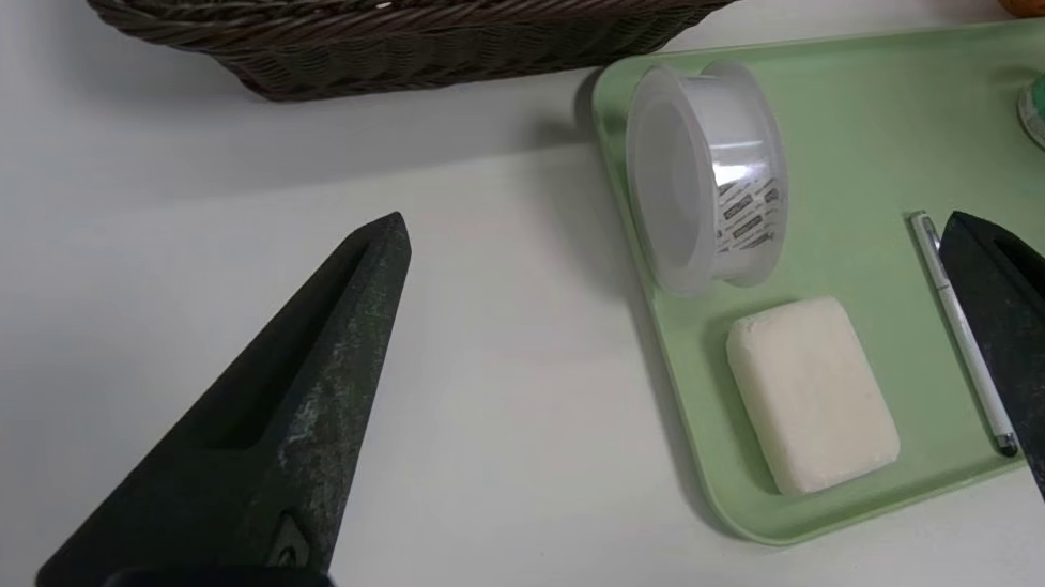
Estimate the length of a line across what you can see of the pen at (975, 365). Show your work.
Actual size ≈ 13.9 cm
Endpoints: (916, 212), (1011, 456)
Size in the image = √((1011 − 916)² + (456 − 212)²) = 262 px
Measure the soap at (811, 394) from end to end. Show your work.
Actual size ≈ 8.3 cm
Endpoints: (778, 307), (845, 481)
Size in the image = √((845 − 778)² + (481 − 307)²) = 186 px
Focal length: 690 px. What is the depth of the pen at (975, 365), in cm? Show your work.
Distance = focal length × actual size / size in the image = 690 × 13.9 / 262 = 36.6 cm
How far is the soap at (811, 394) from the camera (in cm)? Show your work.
Distance = focal length × actual size / size in the image = 690 × 8.3 / 186 = 30.8 cm
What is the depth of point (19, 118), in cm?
33.2
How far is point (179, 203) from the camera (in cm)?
33.0
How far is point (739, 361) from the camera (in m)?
0.330
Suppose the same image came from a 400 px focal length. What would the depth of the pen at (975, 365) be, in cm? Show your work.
Distance = focal length × actual size / size in the image = 400 × 13.9 / 262 = 21.2 cm
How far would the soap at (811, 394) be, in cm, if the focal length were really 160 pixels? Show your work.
Distance = focal length × actual size / size in the image = 160 × 8.3 / 186 = 7.1 cm
